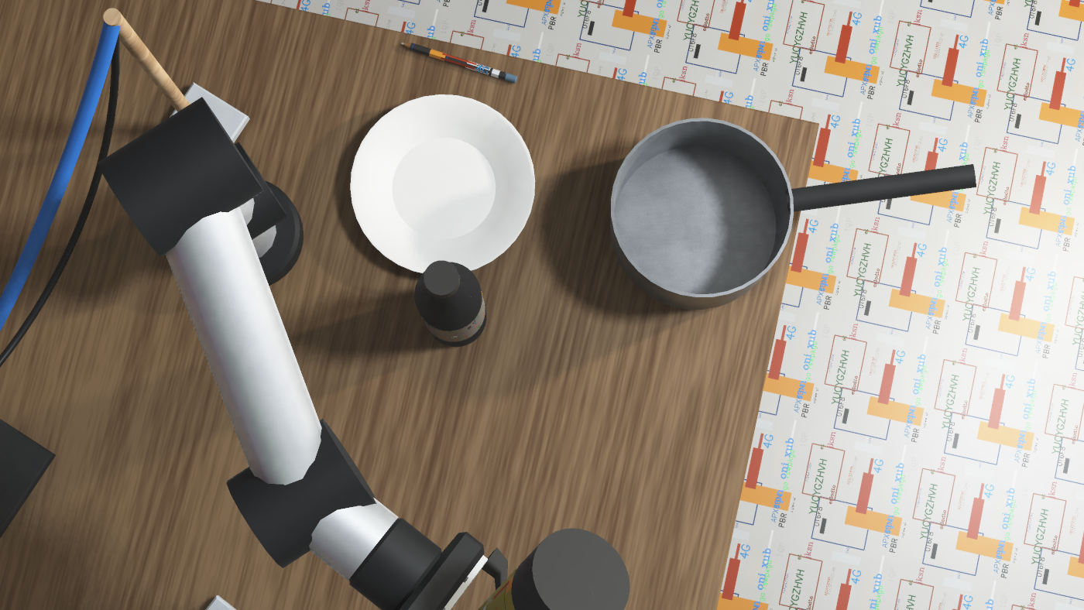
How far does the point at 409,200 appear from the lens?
180.1cm

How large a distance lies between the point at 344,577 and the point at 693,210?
0.568 metres

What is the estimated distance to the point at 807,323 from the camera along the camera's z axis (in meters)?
2.682

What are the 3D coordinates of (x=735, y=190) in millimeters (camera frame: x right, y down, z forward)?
(189, -113, 1800)

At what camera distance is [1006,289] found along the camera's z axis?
2688 millimetres

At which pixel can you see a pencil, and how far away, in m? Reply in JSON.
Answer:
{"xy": [461, 62], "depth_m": 1.818}

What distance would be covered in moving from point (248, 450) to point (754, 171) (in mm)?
639

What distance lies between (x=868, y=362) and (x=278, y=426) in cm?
146.1

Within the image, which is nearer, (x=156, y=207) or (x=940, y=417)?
(x=156, y=207)

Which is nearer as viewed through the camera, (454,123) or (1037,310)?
(454,123)

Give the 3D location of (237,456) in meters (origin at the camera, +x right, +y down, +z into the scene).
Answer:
(-0.293, 0.146, 1.769)

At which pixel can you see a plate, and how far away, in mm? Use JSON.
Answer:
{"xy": [442, 183], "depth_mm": 1803}

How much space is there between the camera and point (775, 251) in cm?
175.4

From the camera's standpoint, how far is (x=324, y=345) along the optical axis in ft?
5.854

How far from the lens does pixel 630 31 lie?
2750mm

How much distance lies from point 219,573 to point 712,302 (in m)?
0.536

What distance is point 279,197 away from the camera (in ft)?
5.809

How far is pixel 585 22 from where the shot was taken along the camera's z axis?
2.752m

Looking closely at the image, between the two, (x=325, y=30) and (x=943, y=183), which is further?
(x=325, y=30)
